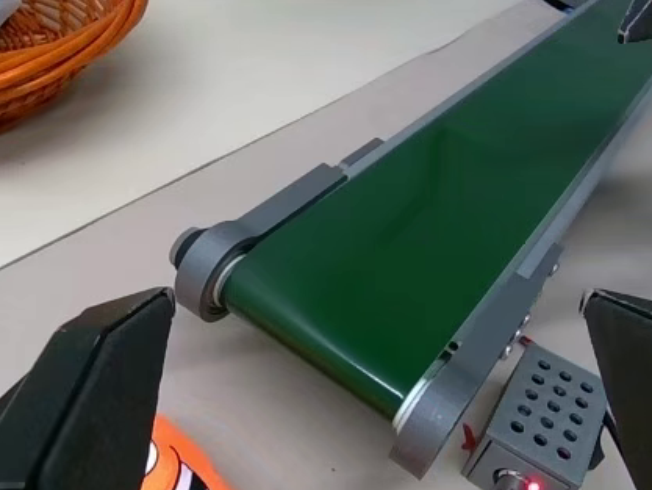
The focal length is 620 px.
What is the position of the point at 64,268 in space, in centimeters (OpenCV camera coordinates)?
(-12.3, 1.1, 28.9)

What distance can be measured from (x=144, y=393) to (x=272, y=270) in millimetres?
140

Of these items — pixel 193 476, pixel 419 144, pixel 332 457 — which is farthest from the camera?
pixel 419 144

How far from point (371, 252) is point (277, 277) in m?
0.040

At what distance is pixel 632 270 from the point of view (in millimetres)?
368

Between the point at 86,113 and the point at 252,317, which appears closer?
the point at 252,317

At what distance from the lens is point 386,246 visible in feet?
0.805

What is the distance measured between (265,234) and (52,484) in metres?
0.180

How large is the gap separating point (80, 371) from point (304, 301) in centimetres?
15.0

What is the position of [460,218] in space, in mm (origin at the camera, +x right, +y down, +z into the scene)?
(58, -11, 267)

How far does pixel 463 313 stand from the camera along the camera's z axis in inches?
8.88

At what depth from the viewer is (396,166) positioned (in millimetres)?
289

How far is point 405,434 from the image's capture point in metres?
0.188

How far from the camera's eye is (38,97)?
34.4cm

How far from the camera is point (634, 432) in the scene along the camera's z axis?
0.284ft

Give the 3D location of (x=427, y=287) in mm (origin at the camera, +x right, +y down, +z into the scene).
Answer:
(38, 16, 232)

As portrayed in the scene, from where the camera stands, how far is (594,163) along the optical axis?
32.0 centimetres

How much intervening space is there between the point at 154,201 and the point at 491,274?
0.187 m

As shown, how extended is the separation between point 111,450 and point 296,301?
0.145 metres

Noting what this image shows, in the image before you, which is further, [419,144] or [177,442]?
[419,144]

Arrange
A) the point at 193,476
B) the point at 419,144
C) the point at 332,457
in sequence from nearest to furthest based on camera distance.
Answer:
1. the point at 193,476
2. the point at 332,457
3. the point at 419,144

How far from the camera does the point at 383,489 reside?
23.4 centimetres
